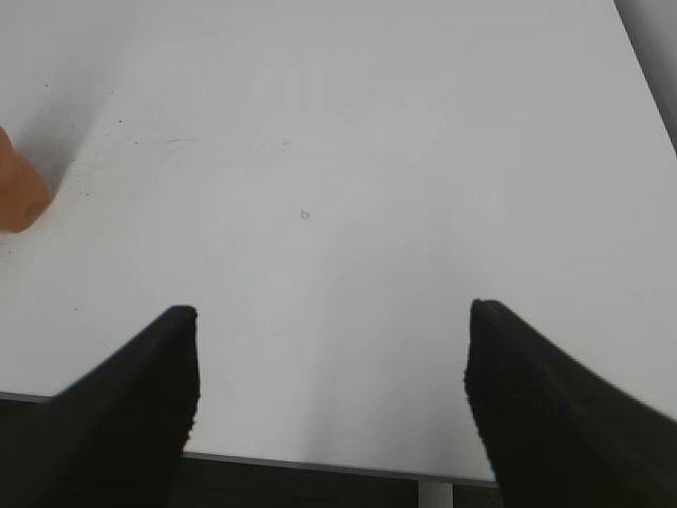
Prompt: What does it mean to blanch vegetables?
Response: Boil them briefly, then cool them in ice water.

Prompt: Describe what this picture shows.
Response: The picture looks down on a mostly bare white surface with a few small dark specks and marks on it. Part of a smooth orange-brown object shows at the left edge, with a soft shadow beside it. Two dark, blurry gripper fingers reach in from the bottom corners.

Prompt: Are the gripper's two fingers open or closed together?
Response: The two fingers are open, with a wide gap between them.

Prompt: how much further does the gripper need to advance to be level with the point near (19, 192)
I need it in inches. Round it. Digits only.
Response: 11

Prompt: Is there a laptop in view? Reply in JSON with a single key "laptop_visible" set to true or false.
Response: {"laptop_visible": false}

